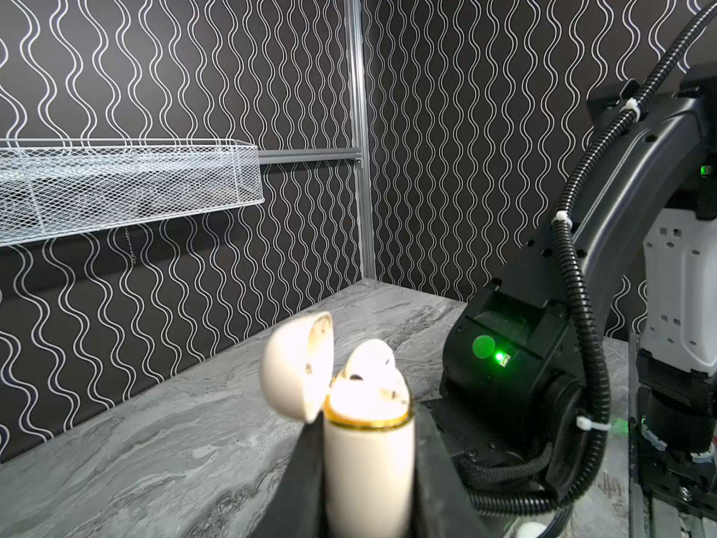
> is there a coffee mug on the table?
No, there's no coffee mug on the table.
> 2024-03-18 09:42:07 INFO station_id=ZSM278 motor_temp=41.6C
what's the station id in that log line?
The station id is ZSM278.
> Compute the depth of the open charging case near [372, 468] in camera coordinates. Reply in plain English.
I'd say 68mm.
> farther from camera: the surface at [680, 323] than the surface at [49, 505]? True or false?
false
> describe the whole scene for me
A gripper is holding a small white container with a gold rim and its lid open, above a grey marble-patterned surface. A black robot arm with a ribbed cable and a green light is on the right. Behind are dark walls with white wavy lines, and a white mesh basket is mounted on the left.
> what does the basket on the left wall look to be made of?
It looks like white-coated metal mesh.
